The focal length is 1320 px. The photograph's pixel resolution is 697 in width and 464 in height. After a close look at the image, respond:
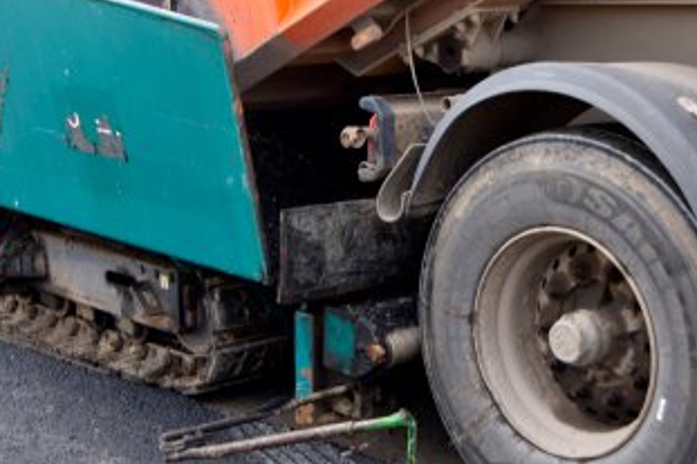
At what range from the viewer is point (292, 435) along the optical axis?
3.65m

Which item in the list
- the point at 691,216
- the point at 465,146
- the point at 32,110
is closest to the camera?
the point at 691,216

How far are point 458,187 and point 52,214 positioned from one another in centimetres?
175

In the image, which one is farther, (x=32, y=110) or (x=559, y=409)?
(x=32, y=110)

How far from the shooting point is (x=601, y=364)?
11.1 ft

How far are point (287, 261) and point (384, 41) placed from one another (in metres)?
0.70

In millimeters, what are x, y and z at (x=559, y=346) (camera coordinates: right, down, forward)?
(525, 284, 3300)

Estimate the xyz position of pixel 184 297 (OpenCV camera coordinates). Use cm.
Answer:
(-54, 21, 439)

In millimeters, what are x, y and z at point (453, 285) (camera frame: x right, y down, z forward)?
(280, 142, 3511)

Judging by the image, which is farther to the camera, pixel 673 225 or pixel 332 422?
pixel 332 422

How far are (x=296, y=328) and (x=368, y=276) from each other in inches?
10.4

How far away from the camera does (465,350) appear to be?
11.5ft

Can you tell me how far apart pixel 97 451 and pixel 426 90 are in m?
1.52

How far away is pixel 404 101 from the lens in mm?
3781

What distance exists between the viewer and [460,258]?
3481 millimetres

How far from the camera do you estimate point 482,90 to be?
338 centimetres

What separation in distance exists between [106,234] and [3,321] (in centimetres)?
108

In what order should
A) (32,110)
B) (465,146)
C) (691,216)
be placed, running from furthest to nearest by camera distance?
(32,110) → (465,146) → (691,216)

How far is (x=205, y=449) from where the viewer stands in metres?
3.81

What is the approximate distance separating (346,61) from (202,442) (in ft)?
4.01

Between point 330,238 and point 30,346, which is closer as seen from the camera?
point 330,238

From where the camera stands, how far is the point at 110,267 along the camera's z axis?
4.67 m

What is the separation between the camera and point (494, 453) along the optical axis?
3491 millimetres
